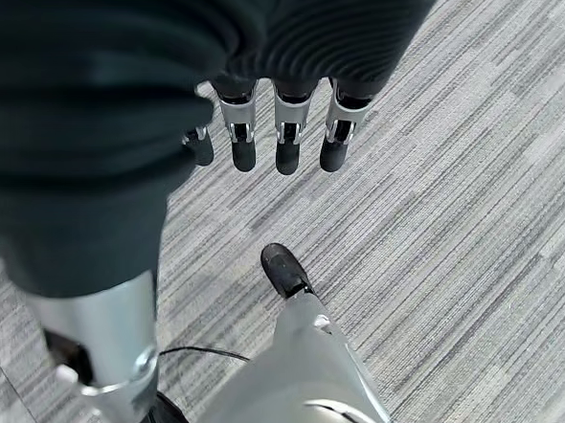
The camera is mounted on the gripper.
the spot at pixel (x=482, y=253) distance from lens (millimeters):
589
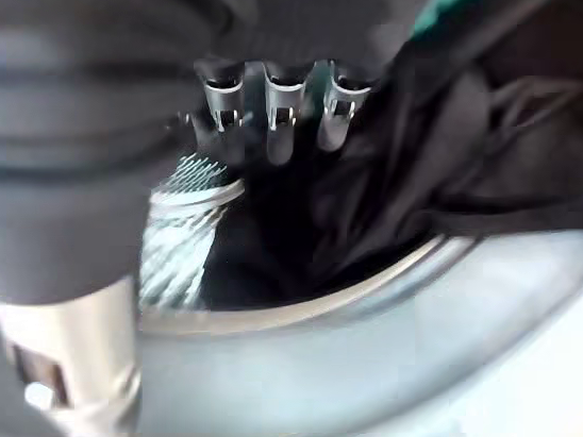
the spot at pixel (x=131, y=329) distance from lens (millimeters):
70
